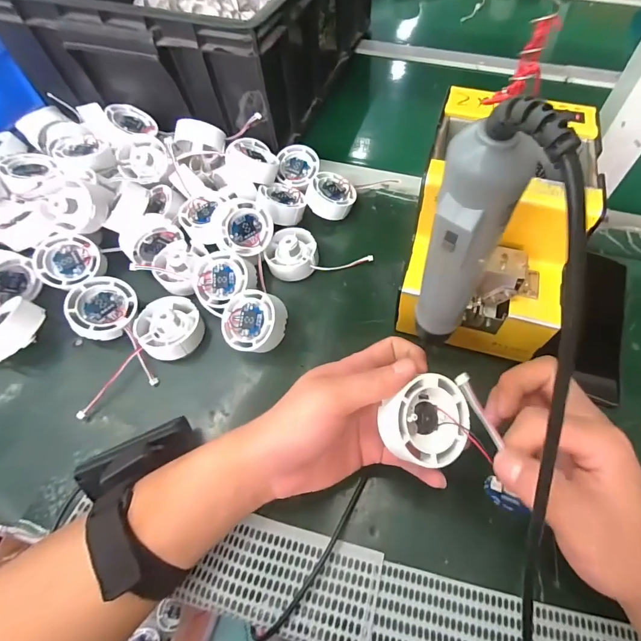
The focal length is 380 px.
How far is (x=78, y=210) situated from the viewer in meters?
0.394

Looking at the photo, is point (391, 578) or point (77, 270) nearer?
point (391, 578)

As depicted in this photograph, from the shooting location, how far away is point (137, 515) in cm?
25.2

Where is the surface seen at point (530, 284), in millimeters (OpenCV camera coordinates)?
(165, -30, 279)

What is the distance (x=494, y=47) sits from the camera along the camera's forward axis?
2.711 feet

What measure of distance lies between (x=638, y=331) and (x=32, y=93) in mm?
793

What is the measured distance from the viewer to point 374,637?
26.5 cm

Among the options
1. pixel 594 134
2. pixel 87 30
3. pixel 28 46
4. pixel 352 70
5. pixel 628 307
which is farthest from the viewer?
pixel 352 70

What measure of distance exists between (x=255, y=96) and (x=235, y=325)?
26.1cm

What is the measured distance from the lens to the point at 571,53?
74.9cm

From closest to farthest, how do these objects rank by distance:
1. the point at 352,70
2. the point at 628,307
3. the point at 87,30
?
the point at 628,307
the point at 87,30
the point at 352,70

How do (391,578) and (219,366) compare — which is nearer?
(391,578)

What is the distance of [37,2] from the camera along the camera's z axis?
1.288ft

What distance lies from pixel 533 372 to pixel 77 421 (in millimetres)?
361

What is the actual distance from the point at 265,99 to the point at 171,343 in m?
0.278

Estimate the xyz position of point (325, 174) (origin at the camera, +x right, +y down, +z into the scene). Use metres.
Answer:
(0.007, -0.173, 0.429)

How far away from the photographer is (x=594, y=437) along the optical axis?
19.8 cm

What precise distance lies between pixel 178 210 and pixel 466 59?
54.9 cm

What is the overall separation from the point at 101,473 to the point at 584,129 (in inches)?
17.21

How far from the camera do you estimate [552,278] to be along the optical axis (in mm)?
281

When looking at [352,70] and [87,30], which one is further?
[352,70]

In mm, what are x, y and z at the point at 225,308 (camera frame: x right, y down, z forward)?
(-84, -14, 364)

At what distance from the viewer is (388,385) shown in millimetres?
233
